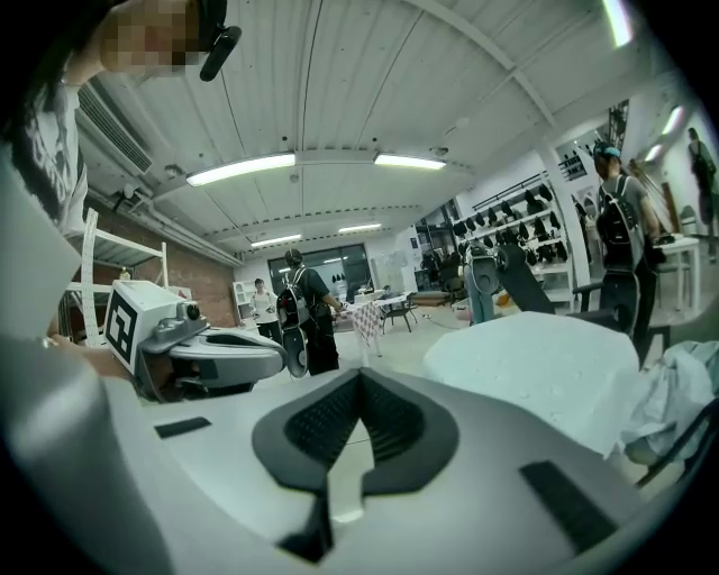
the surface at (291, 258) observed depth: 5.4 feet
the surface at (403, 136) observed depth: 6.1 feet
the surface at (238, 338) observed depth: 0.5 feet
the surface at (474, 147) observed depth: 7.0 feet
the surface at (488, 385) observed depth: 1.1 feet
the surface at (383, 131) observed depth: 5.8 feet
the surface at (451, 144) camera distance: 6.8 feet
